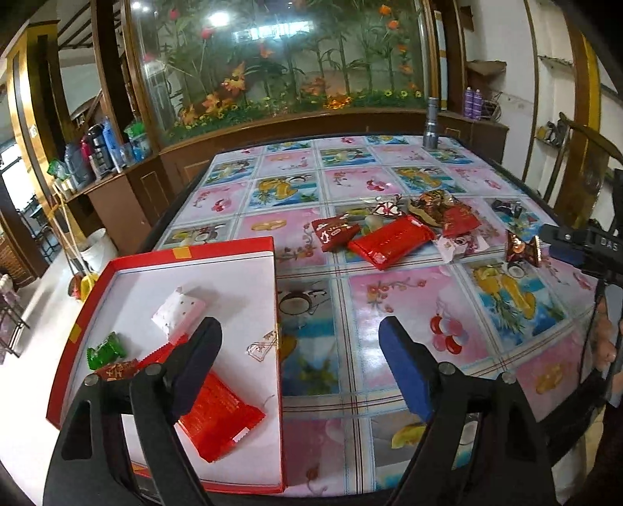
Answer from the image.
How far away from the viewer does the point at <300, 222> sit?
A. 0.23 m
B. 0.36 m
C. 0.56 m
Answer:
B
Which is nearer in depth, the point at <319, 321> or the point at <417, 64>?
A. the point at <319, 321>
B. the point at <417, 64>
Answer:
A
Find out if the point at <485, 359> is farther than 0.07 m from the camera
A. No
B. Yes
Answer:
B
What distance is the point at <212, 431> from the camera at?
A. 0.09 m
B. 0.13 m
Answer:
B
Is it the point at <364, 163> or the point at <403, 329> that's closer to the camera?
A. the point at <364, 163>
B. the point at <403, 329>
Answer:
B
